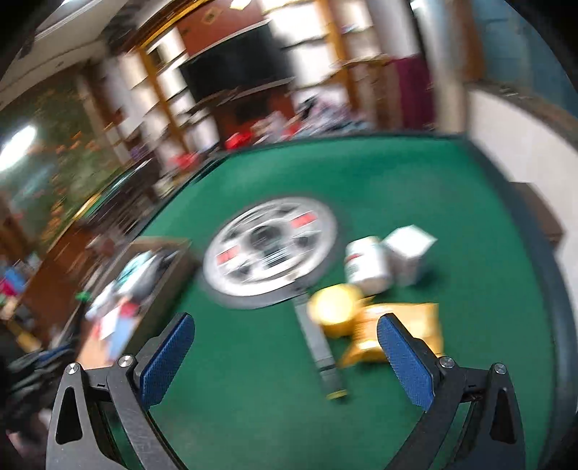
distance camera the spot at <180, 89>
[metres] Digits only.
1.993
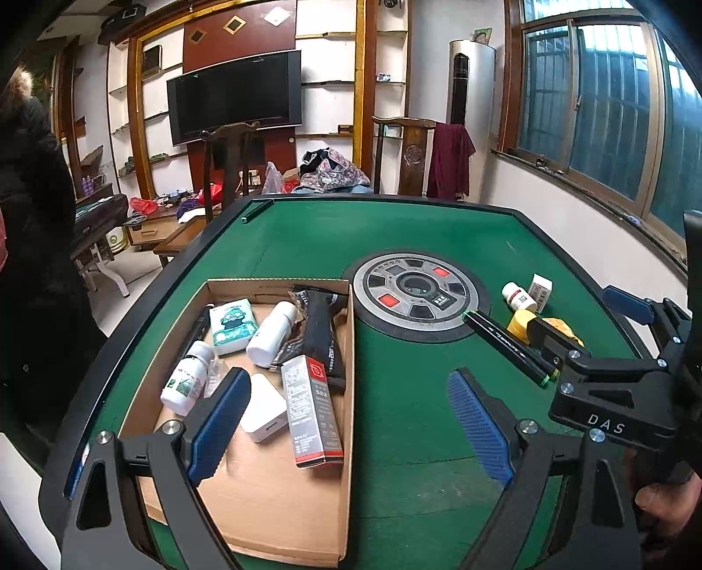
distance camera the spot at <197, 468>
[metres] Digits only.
0.057
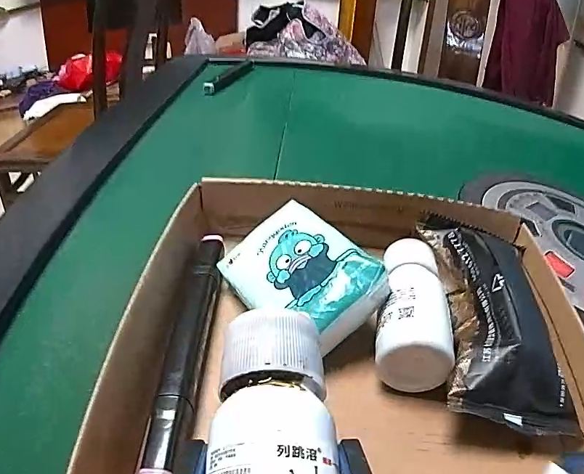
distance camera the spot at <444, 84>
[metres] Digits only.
0.648
